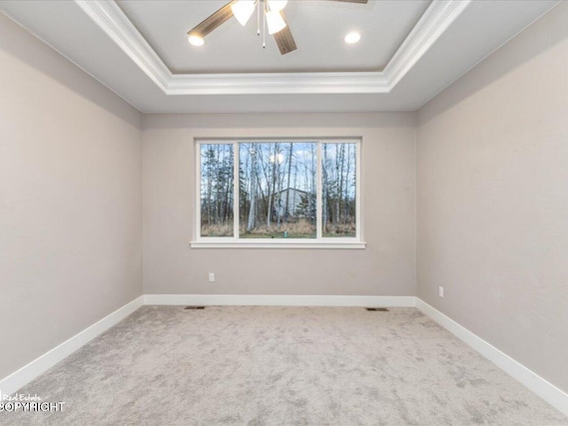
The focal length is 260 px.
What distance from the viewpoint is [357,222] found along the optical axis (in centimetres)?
363

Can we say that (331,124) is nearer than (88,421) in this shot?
No

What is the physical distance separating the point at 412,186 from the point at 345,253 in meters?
1.28

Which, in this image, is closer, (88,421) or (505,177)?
(88,421)

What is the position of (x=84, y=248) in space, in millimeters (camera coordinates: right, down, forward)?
(-1942, 350, 2417)

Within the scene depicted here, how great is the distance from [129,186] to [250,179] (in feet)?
5.11

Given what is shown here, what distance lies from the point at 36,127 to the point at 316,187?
9.82 ft

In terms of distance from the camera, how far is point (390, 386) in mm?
1890

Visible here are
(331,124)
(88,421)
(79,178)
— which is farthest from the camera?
(331,124)

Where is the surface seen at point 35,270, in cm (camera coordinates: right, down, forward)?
(-194, 45, 193)

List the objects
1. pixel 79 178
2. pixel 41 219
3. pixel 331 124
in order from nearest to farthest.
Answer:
1. pixel 41 219
2. pixel 79 178
3. pixel 331 124

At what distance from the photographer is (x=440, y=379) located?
6.50 feet

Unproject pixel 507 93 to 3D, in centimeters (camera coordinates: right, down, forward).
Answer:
(178, -96, 212)

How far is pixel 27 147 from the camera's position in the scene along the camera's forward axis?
188cm

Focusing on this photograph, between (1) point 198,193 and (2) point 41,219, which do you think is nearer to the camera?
(2) point 41,219

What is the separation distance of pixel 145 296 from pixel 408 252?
361 centimetres

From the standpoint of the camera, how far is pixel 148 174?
11.3ft

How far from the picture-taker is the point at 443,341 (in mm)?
2561

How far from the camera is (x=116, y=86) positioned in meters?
2.71

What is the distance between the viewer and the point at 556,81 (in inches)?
69.8

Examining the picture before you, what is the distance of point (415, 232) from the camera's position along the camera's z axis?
3496 millimetres

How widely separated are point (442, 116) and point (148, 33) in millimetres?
3087

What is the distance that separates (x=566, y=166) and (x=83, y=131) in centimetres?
386
